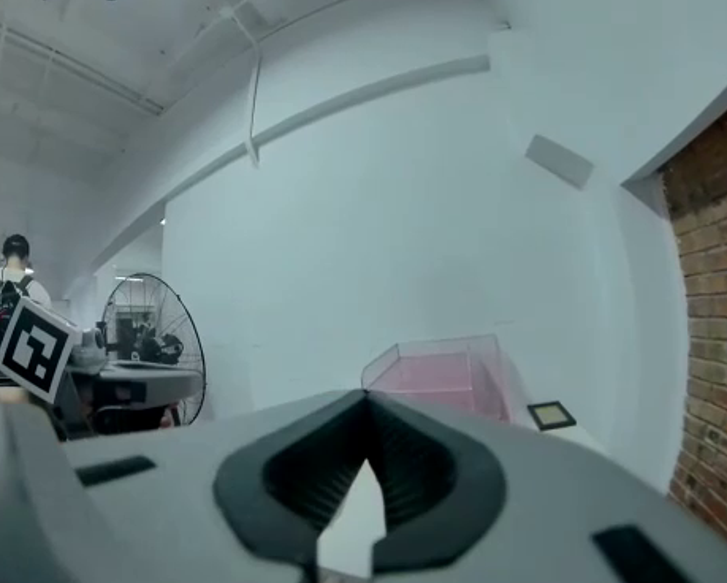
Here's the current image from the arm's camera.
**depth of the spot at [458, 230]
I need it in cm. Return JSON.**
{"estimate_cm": 75.3}

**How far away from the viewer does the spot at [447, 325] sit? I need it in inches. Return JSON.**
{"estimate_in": 30.0}

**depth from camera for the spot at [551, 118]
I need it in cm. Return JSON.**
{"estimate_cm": 50.2}

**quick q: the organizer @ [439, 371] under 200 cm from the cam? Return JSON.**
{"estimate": true}

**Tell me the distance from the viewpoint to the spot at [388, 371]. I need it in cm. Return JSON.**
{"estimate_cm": 65.3}

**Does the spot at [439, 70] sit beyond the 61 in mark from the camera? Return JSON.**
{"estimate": false}

